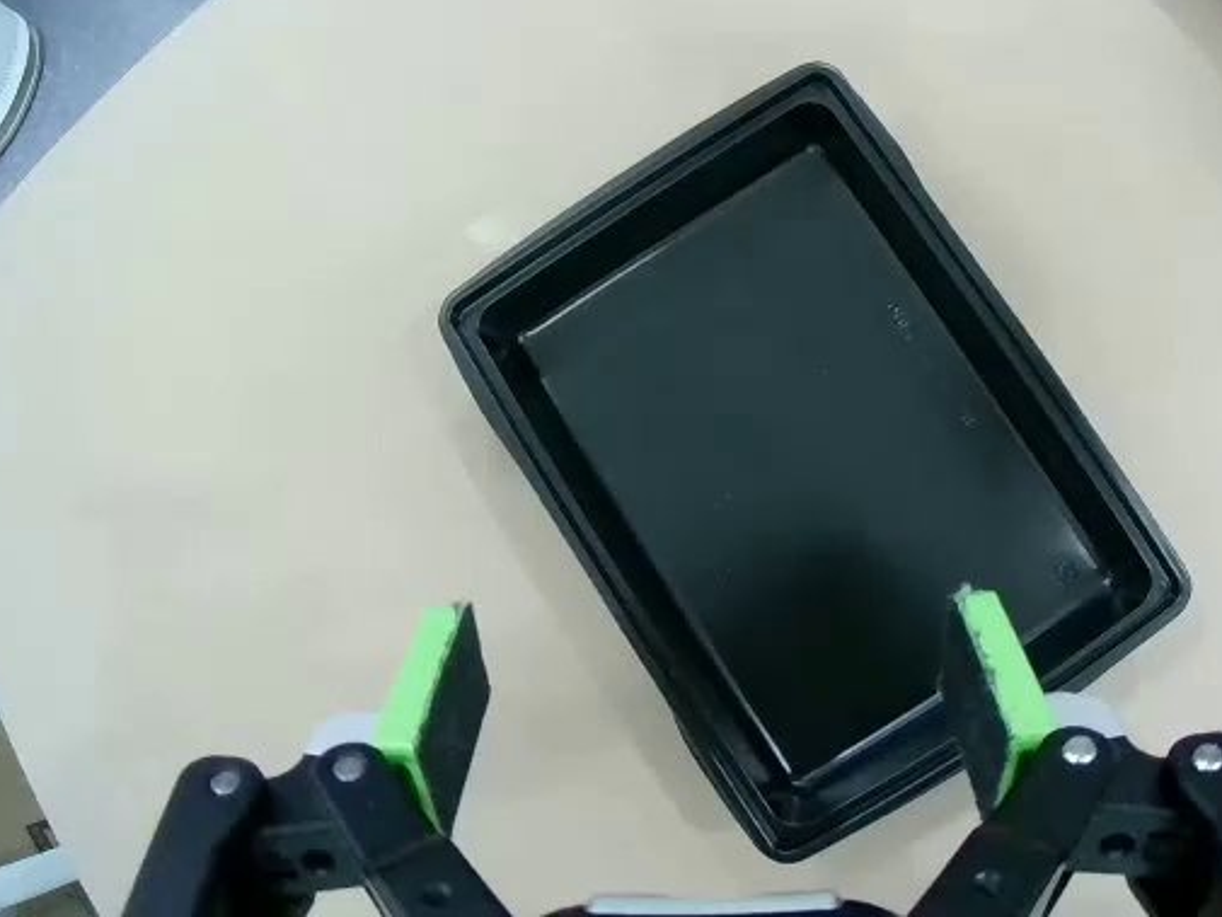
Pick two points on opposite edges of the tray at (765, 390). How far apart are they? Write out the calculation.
True span ≈ 13.2 cm
Edge pixels: (604, 596), (1011, 321)
Span in pixels = √((1011 − 604)² + (596 − 321)²) = 491 px
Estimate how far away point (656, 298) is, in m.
0.269
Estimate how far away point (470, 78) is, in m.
0.295
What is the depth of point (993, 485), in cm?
24.7
